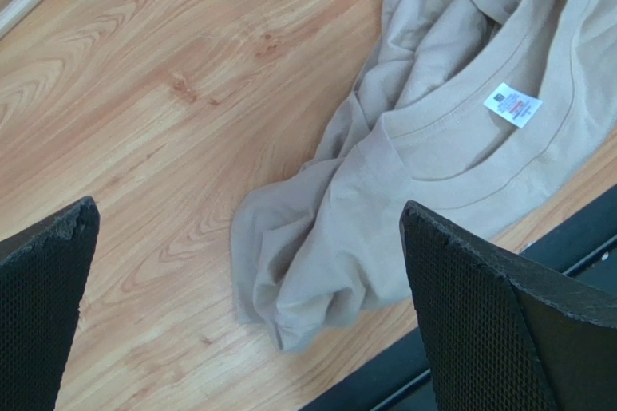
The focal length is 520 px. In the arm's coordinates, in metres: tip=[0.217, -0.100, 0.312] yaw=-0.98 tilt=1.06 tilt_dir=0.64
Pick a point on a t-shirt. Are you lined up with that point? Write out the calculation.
T-shirt: at (452, 128)
Where the gripper would land if it went straight down: (282, 228)
Offset right in the image ≈ 0.126 m
Offset up in the image ≈ 0.073 m
Image right, in the arm's axes = (cos(yaw), sin(yaw)) = (cos(-0.98), sin(-0.98)) = (0.557, -0.830)
Image up, in the arm's axes = (-sin(yaw), cos(yaw)) = (0.830, 0.557)
Move = offset right × image right + offset up × image up = 0.126 × (0.557, -0.830) + 0.073 × (0.830, 0.557) = (0.131, -0.064) m
New position = tip + move = (0.217, -0.100) + (0.131, -0.064) = (0.348, -0.164) m
Length of the move = √(0.131² + (-0.064)²) = 0.146 m
Lined up (within 0.02 m)? 0.146 ≥ 0.02, so no
